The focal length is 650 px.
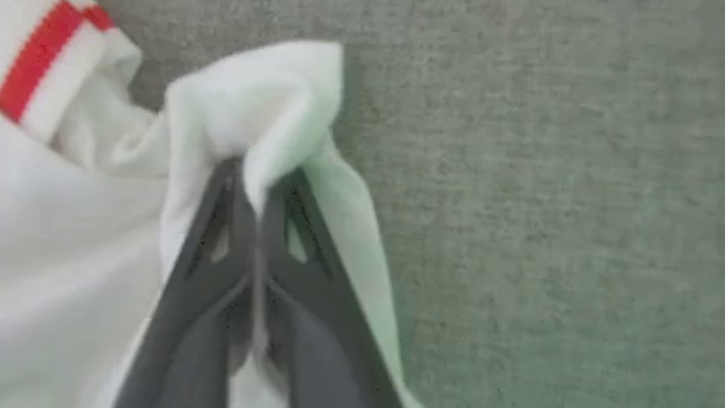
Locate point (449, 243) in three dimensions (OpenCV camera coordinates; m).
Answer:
(0.012, 0.005, 0.100)

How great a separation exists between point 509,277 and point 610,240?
1.5cm

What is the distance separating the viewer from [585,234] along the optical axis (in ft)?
0.327

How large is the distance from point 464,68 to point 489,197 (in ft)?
0.062

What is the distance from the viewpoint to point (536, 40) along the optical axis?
9.3cm

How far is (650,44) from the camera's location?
93 mm

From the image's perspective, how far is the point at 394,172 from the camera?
98 millimetres

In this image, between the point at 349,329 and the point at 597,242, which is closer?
the point at 349,329

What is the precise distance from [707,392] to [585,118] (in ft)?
0.141

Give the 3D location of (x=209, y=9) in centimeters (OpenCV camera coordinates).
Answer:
(-2.2, -2.8, 9.2)

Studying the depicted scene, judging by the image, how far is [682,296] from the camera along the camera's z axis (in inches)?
4.00

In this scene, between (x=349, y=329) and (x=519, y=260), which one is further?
(x=519, y=260)

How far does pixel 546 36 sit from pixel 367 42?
25 millimetres

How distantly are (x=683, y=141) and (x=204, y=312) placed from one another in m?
0.069

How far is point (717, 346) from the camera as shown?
103mm

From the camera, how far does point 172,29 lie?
0.092m

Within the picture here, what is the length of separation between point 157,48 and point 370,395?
2.28 inches

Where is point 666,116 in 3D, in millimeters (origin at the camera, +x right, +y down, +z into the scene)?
(41, -12, 96)

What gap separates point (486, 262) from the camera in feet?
0.331

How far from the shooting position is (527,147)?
0.097 metres
